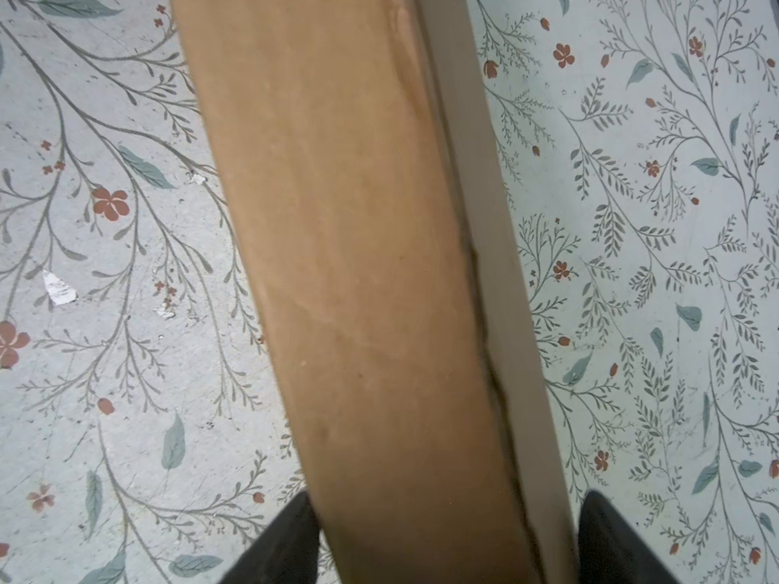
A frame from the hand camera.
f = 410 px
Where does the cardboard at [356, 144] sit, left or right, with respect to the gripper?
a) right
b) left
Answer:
b)
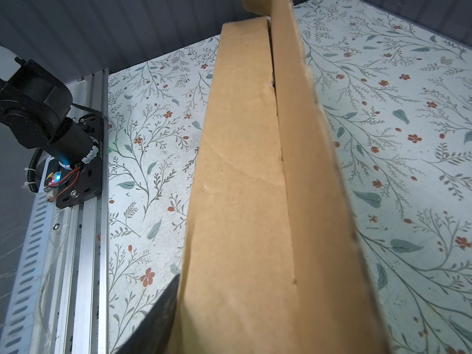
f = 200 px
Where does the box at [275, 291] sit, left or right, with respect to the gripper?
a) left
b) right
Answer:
b)
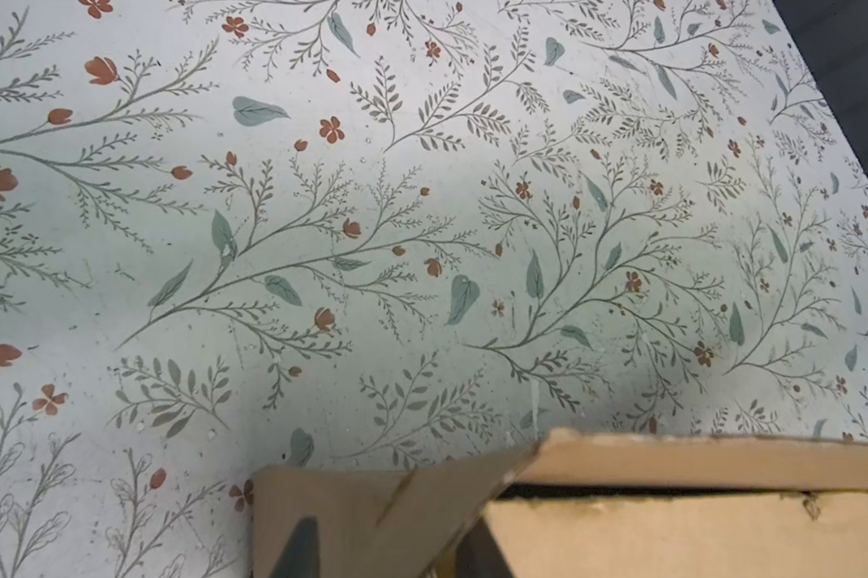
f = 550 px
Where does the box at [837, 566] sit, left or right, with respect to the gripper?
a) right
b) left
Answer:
a)
